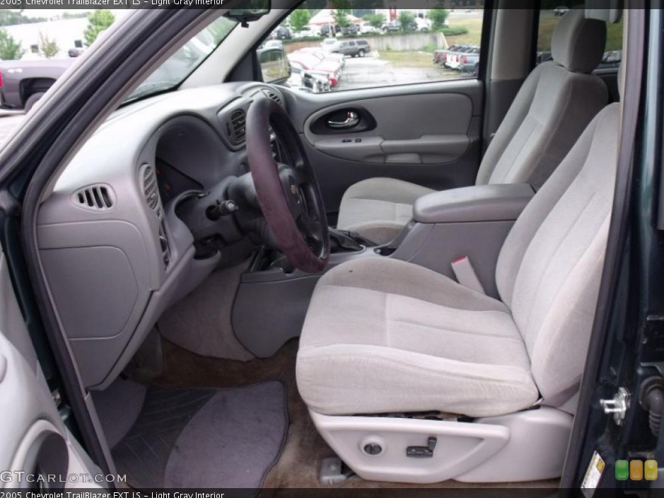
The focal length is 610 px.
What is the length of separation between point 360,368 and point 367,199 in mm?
1462

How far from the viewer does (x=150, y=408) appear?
2011 mm

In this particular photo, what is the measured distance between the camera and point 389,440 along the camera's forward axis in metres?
1.43

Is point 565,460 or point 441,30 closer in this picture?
point 565,460

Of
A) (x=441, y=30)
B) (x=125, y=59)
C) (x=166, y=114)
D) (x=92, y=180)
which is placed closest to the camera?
(x=125, y=59)

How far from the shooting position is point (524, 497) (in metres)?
1.47

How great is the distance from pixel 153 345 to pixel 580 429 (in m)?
1.45

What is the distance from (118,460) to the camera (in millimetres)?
1799

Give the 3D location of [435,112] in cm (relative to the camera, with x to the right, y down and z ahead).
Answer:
(54, -71, 315)

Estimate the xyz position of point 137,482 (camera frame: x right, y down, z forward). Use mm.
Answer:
(-550, 659, 1724)

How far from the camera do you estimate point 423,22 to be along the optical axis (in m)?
2.83

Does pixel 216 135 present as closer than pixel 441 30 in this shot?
Yes

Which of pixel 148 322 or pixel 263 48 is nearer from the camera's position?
pixel 148 322

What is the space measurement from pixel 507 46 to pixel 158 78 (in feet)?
5.35

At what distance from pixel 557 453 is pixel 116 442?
4.19ft

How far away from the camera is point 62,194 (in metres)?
1.39

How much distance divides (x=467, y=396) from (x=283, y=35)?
7.10ft

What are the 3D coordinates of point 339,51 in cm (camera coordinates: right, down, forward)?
(3, -96, 298)

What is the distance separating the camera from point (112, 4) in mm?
1314

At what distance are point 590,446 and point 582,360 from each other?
174mm

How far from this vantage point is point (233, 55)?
2948mm

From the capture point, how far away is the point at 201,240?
1.86 m

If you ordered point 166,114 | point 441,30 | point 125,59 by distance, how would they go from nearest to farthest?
point 125,59, point 166,114, point 441,30
